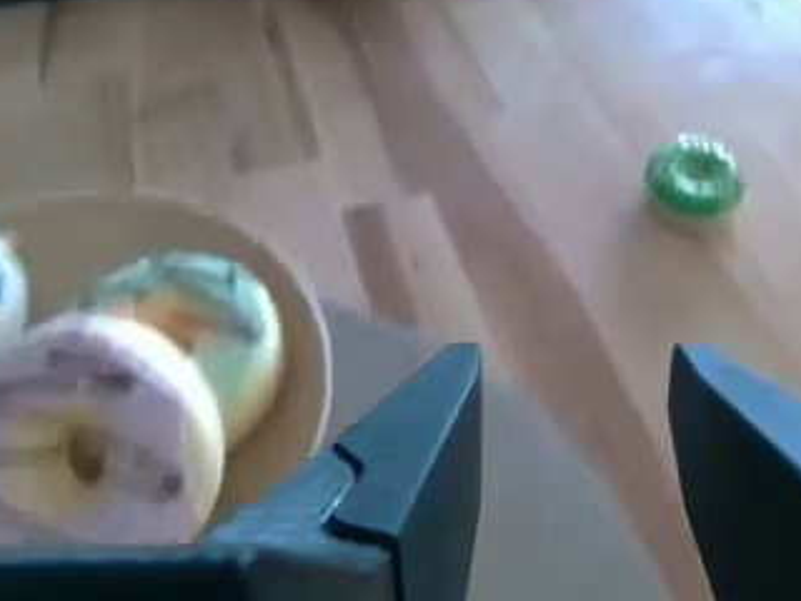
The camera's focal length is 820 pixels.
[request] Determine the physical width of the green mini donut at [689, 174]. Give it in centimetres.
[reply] I'd estimate 4.6 centimetres.
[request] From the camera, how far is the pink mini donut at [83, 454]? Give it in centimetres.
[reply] It's roughly 25.3 centimetres from the lens.
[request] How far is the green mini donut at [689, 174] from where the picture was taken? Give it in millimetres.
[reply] It's 396 millimetres away.
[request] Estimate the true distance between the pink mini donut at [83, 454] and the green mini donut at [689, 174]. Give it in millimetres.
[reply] Around 281 millimetres.
